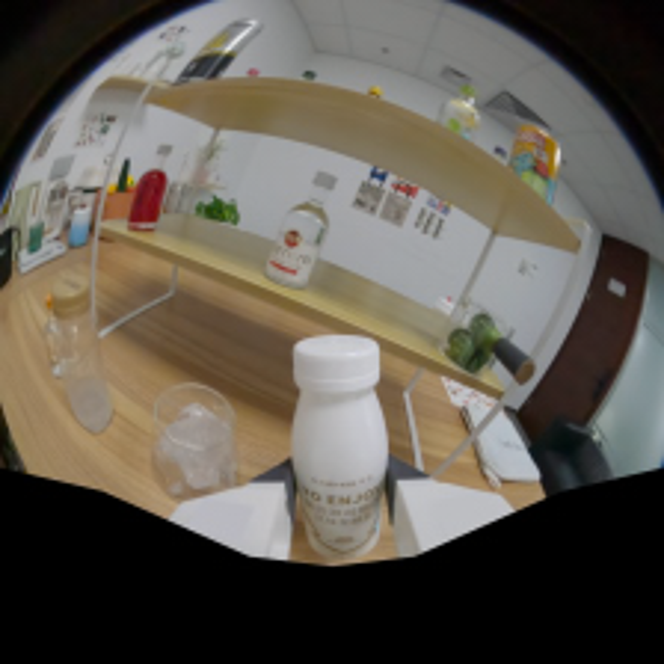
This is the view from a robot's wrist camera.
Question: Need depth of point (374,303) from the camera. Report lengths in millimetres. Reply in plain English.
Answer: The distance from the camera to point (374,303) is 268 millimetres.

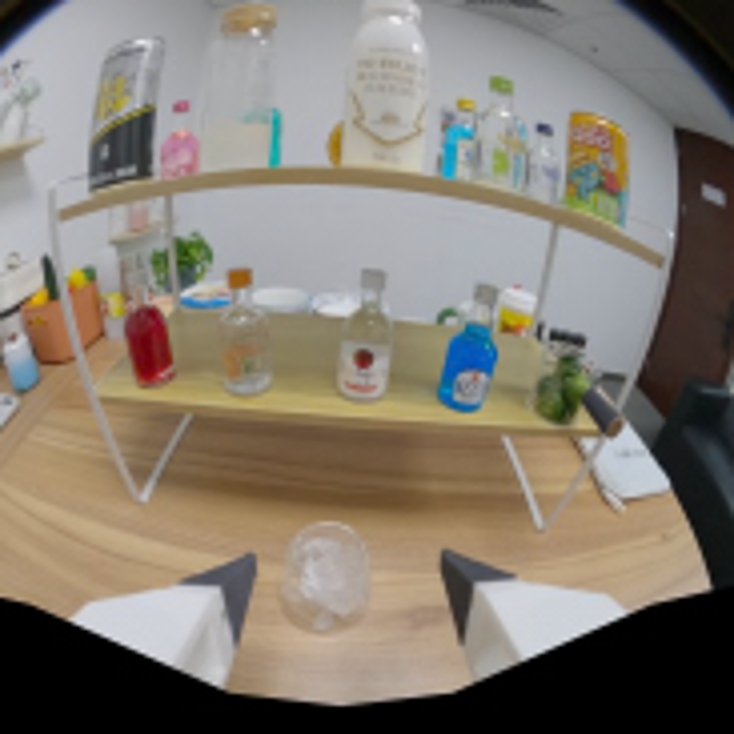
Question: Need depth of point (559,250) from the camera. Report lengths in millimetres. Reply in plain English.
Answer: The distance from the camera to point (559,250) is 1958 millimetres.

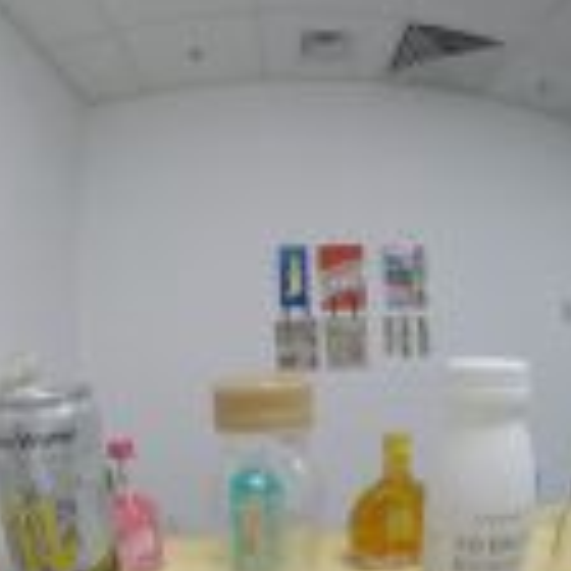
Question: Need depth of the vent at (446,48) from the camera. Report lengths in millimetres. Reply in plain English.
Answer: The distance from the camera to the vent at (446,48) is 1795 millimetres.

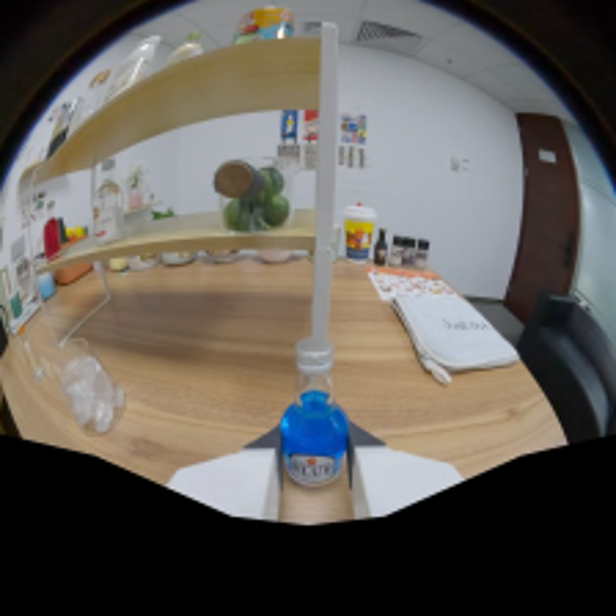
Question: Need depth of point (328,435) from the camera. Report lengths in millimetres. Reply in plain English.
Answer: The distance from the camera to point (328,435) is 99 millimetres.

